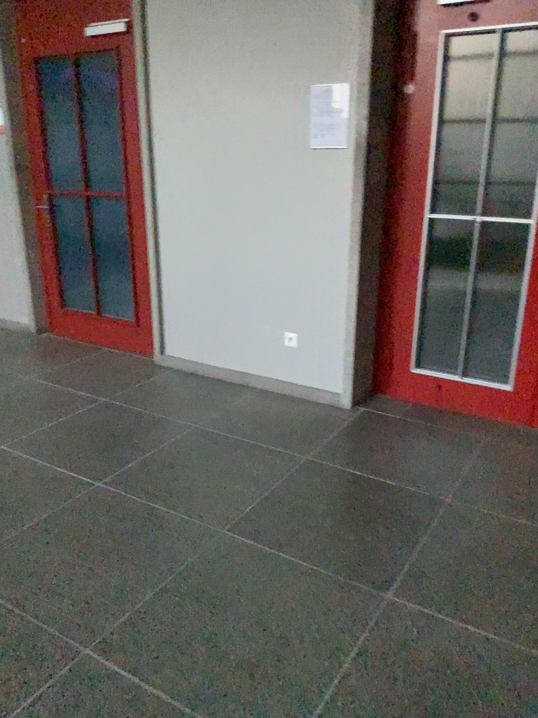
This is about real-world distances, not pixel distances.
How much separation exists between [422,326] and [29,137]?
3105 millimetres

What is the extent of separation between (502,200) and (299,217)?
104cm

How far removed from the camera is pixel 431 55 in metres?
2.96

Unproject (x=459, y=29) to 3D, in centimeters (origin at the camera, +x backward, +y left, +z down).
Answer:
(-287, -91, -157)

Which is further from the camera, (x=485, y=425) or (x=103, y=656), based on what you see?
(x=485, y=425)

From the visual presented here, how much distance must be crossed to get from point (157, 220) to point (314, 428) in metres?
1.70

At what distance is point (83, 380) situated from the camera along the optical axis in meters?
3.83

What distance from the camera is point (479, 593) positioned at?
202cm

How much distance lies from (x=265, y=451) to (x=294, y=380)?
0.78 meters

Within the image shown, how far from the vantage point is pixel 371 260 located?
3.41 m

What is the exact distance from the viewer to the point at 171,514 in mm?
2448

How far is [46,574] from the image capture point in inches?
82.8

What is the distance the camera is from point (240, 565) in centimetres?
215

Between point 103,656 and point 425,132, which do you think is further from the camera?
point 425,132

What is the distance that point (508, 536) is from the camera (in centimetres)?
231

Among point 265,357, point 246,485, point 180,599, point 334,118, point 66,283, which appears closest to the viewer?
point 180,599

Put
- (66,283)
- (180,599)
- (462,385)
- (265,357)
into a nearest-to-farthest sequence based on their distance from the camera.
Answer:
(180,599) → (462,385) → (265,357) → (66,283)

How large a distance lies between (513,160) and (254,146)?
4.45 feet

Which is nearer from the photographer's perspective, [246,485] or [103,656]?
[103,656]

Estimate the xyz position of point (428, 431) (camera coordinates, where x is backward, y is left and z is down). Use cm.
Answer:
(-319, -84, 38)

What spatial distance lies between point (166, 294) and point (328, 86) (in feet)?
5.46

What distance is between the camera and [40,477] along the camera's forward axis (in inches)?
107

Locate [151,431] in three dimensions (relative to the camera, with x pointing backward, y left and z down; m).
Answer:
(-3.15, 0.61, 0.38)
